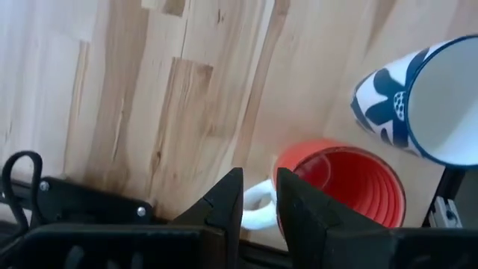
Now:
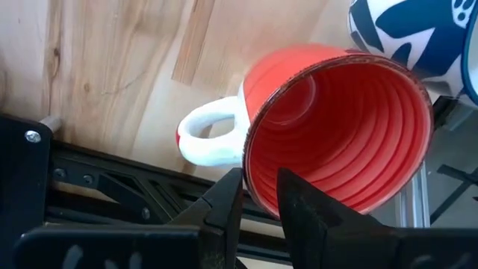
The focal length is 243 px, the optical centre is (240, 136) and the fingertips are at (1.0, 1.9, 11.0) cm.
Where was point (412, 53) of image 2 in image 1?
[388, 134]
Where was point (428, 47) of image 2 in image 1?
[393, 131]
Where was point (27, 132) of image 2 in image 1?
[138, 209]
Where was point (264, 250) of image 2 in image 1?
out of view
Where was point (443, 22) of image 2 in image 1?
[394, 117]
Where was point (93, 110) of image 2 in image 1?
[177, 191]
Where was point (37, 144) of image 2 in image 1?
[142, 218]
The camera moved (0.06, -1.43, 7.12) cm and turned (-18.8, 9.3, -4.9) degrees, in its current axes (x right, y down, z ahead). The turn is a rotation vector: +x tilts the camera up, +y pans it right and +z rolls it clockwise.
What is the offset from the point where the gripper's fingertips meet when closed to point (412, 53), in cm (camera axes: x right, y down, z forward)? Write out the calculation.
Same point in image 1: (388, 134)
Lens distortion: small
With the camera's turn undone = (388, 134) rotated by (18.8, -9.3, 4.9) degrees = (347, 66)
Parallax in x = 347 - 412 = -65 px
Pixels from centre = 347 - 240 = 107 px
Depth = (focal length × move right - pixels from centre × move ahead) / parallax = (243 × 0.06 - 107 × 7.12) / (-65) = (14.58 - 761.84) / (-65) = -747.26 / (-65) = 11.5 cm
Right of the camera ≈ 8.3 cm
Down from the camera ≈ -4.0 cm
Offset = (right, down, depth) - fingertips = (8.3, -4.0, 11.5) - (1.0, 1.9, 11.0) = (7.3, -5.9, 0.5) cm
Between the fingers? no
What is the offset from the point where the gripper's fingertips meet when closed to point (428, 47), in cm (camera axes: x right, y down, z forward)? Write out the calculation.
Same point in image 1: (393, 131)
Lens distortion: small
With the camera's turn undone = (393, 131) rotated by (18.8, -9.3, 4.9) degrees = (352, 63)
Parallax in x = 352 - 428 = -76 px
Pixels from centre = 352 - 240 = 112 px
Depth = (focal length × move right - pixels from centre × move ahead) / parallax = (243 × 0.06 - 112 × 7.12) / (-76) = (14.58 - 797.44) / (-76) = -782.86 / (-76) = 10.3 cm
Right of the camera = (x - centre x) × depth / focal length = (428 - 240) × 10.3 / 243 = 8.0 cm
Down from the camera = (y - centre y) × depth / focal length = (47 - 136) × 10.3 / 243 = -3.8 cm
Offset = (right, down, depth) - fingertips = (8.0, -3.8, 10.3) - (1.0, 1.9, 11.0) = (7.0, -5.7, -0.7) cm
Between the fingers? no
